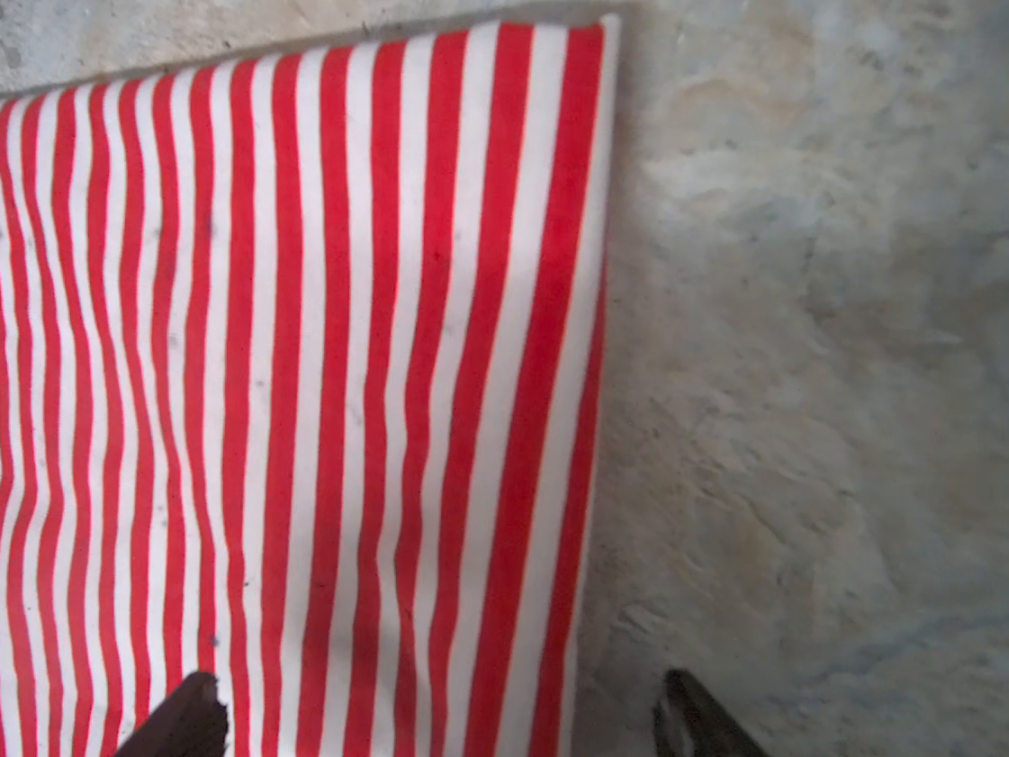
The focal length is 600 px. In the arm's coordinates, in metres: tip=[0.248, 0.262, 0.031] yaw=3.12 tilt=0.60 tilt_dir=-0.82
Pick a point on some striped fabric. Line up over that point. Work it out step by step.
Striped fabric: at (183, 358)
Spot straight below the gripper: (451, 662)
Gap right in the image ≈ -0.058 m
Gap up in the image ≈ 0.049 m
Image right, in the arm's axes = (cos(yaw), sin(yaw)) = (cos(3.12), sin(3.12)) = (-1.000, 0.022)
Image up, in the arm's axes = (-sin(yaw), cos(yaw)) = (-0.022, -1.000)
Move = gap right × image right + gap up × image up = -0.058 × (-1.000, 0.022) + 0.049 × (-0.022, -1.000) = (0.057, -0.050) m
Goal = tip + move = (0.248, 0.262) + (0.057, -0.050) = (0.305, 0.212) m
Distance to move = √(0.057² + (-0.050)²) = 0.076 m
Lined up to begin with (within 0.02 m)? 0.076 ≥ 0.02, so no
